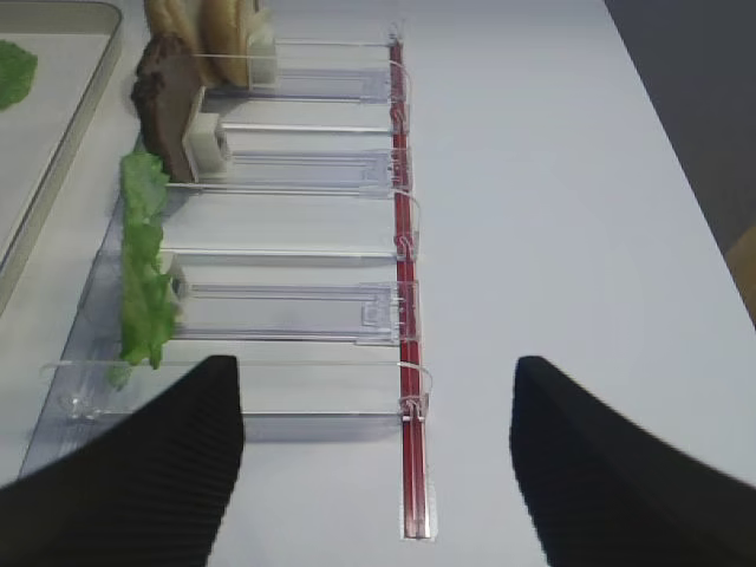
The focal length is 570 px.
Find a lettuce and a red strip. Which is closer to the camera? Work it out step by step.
Lettuce: at (148, 310), depth: about 24.9 cm
Red strip: at (414, 436), depth: about 29.4 cm
Depths: 24.9 < 29.4
Answer: lettuce
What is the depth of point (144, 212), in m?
0.24
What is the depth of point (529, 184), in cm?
40.6
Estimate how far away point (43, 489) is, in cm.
6.9
